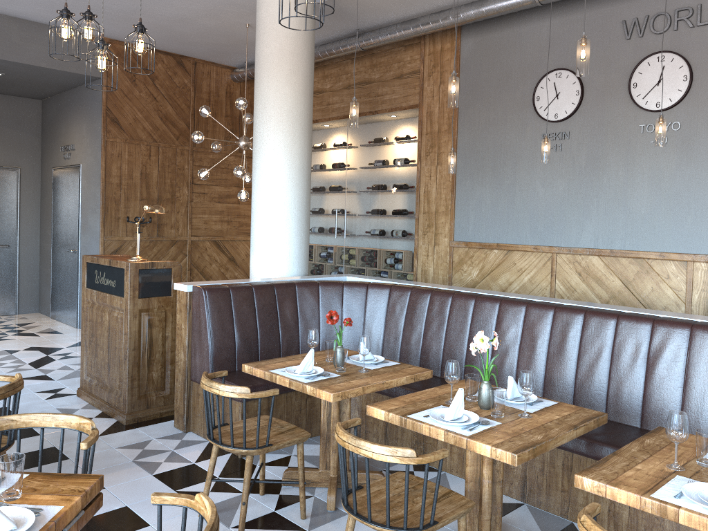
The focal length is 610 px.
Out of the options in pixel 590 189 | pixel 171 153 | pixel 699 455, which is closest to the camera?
pixel 699 455

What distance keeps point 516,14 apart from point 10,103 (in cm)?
789

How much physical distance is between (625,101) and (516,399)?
3951mm

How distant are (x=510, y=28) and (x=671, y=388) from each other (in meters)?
4.65

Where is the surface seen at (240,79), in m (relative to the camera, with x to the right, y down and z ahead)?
(-1.77, -2.50, 9.62)

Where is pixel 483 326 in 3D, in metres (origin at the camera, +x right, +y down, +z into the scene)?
(0.95, 0.64, 4.50)

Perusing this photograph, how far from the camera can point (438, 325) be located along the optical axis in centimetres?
478

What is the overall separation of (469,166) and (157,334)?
4080mm

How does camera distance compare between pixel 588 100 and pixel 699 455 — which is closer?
pixel 699 455

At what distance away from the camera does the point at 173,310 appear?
5.17 m

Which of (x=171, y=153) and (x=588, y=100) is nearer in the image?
(x=588, y=100)

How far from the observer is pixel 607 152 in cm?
610

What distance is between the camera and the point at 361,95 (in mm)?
8576

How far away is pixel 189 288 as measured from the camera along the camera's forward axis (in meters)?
4.72

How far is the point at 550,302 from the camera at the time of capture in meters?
4.32

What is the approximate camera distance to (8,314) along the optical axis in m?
9.88

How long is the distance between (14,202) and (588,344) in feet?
30.4

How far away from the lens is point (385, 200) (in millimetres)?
8300

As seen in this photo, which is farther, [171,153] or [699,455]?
[171,153]

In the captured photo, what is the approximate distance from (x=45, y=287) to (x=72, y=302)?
51.2 inches

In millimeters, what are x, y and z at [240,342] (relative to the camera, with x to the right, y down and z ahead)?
(-882, 800, 4751)

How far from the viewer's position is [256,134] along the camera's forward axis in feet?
19.8

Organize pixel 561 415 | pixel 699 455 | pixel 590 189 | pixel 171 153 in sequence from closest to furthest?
pixel 699 455 → pixel 561 415 → pixel 590 189 → pixel 171 153
